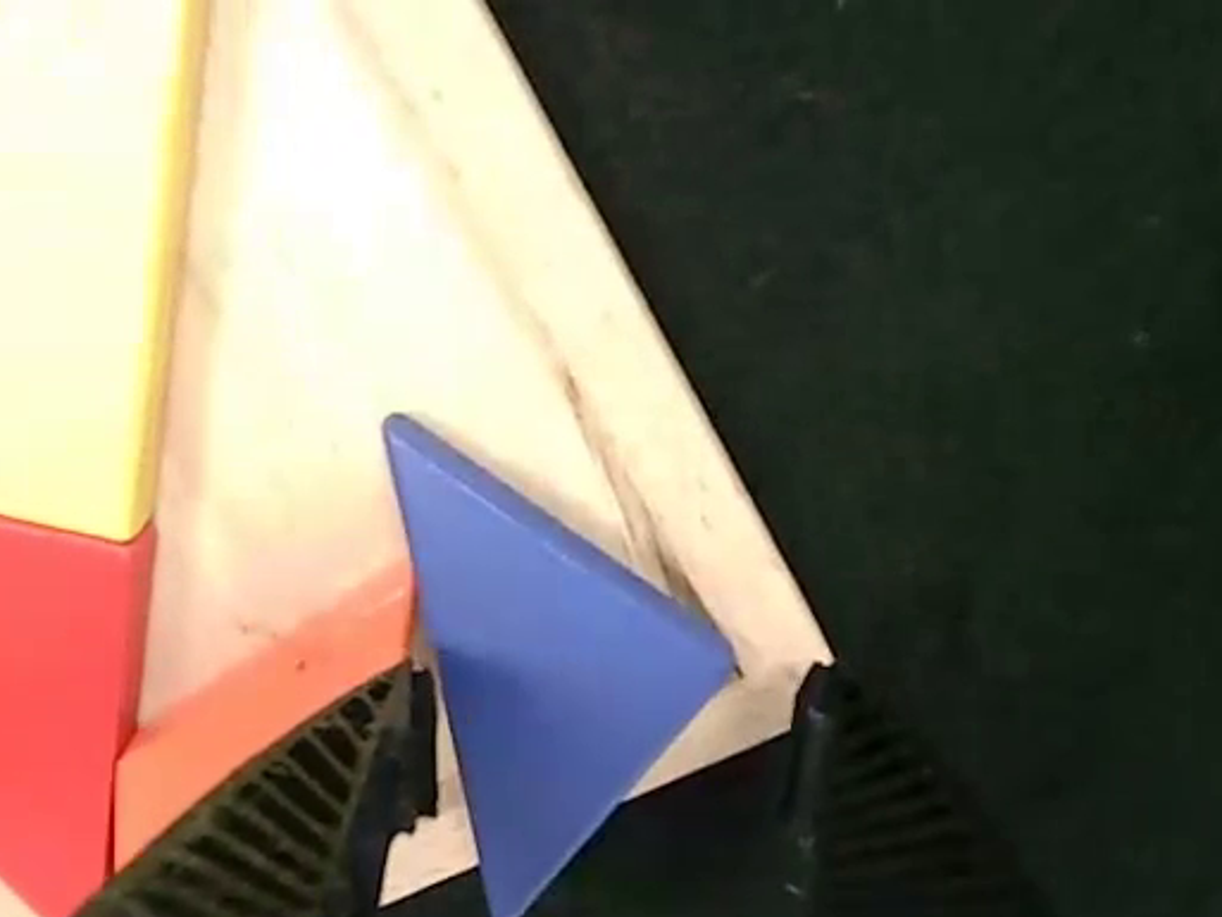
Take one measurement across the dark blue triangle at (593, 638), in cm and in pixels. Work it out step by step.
True span ≈ 3.2 cm
Endpoints: (441, 676), (693, 614)
Apparent span = √((693 - 441)² + (676 - 614)²) = 260 px
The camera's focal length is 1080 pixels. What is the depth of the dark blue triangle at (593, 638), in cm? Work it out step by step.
Distance = focal length · true span / apparent span = 1080 · 3.2 / 260 = 13.3 cm
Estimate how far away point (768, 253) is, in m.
0.12
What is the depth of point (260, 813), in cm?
10.4
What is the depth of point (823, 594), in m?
0.14
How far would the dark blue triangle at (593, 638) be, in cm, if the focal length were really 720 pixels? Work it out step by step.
Distance = focal length · true span / apparent span = 720 · 3.2 / 260 = 8.9 cm
